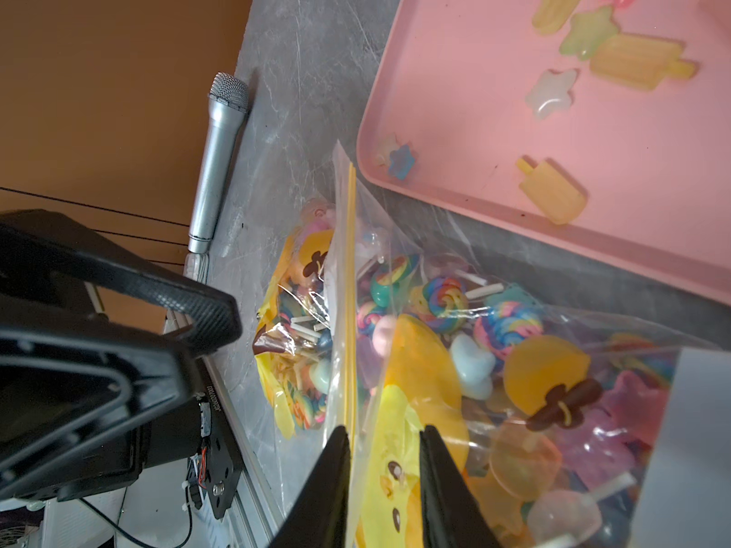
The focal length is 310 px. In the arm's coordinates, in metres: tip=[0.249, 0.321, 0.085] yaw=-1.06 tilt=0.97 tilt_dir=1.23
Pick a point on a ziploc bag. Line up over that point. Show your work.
Ziploc bag: at (541, 385)
Where the gripper would land: (445, 422)
Offset right in the image ≈ 0.035 m
Offset up in the image ≈ 0.016 m
Image right, in the arm's axes = (cos(yaw), sin(yaw)) = (cos(-1.06), sin(-1.06)) = (0.489, -0.872)
Image up, in the arm's axes = (-sin(yaw), cos(yaw)) = (0.872, 0.489)
Move = offset right × image right + offset up × image up = 0.035 × (0.489, -0.872) + 0.016 × (0.872, 0.489) = (0.031, -0.023) m
New position = tip + move = (0.249, 0.321) + (0.031, -0.023) = (0.280, 0.298) m
Length of the move = √(0.031² + (-0.023)²) = 0.039 m
Lined up to begin with (within 0.02 m)? 0.039 ≥ 0.02, so no
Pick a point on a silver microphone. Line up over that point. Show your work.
Silver microphone: at (227, 103)
Where the gripper would land: (445, 422)
Offset right in the image ≈ -0.312 m
Offset up in the image ≈ 0.298 m
Image right, in the arm's axes = (cos(yaw), sin(yaw)) = (cos(-1.06), sin(-1.06)) = (0.489, -0.872)
Image up, in the arm's axes = (-sin(yaw), cos(yaw)) = (0.872, 0.489)
Move = offset right × image right + offset up × image up = -0.312 × (0.489, -0.872) + 0.298 × (0.872, 0.489) = (0.107, 0.418) m
New position = tip + move = (0.249, 0.321) + (0.107, 0.418) = (0.356, 0.739) m
Length of the move = √(0.107² + 0.418²) = 0.431 m
Lined up to begin with (within 0.02 m)? 0.431 ≥ 0.02, so no
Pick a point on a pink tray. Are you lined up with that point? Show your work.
Pink tray: at (699, 162)
Where the gripper would land: (445, 422)
Offset right in the image ≈ 0.082 m
Offset up in the image ≈ 0.086 m
Image right, in the arm's axes = (cos(yaw), sin(yaw)) = (cos(-1.06), sin(-1.06)) = (0.489, -0.872)
Image up, in the arm's axes = (-sin(yaw), cos(yaw)) = (0.872, 0.489)
Move = offset right × image right + offset up × image up = 0.082 × (0.489, -0.872) + 0.086 × (0.872, 0.489) = (0.115, -0.029) m
New position = tip + move = (0.249, 0.321) + (0.115, -0.029) = (0.364, 0.292) m
Length of the move = √(0.115² + (-0.029)²) = 0.119 m
Lined up (within 0.02 m)? 0.119 ≥ 0.02, so no
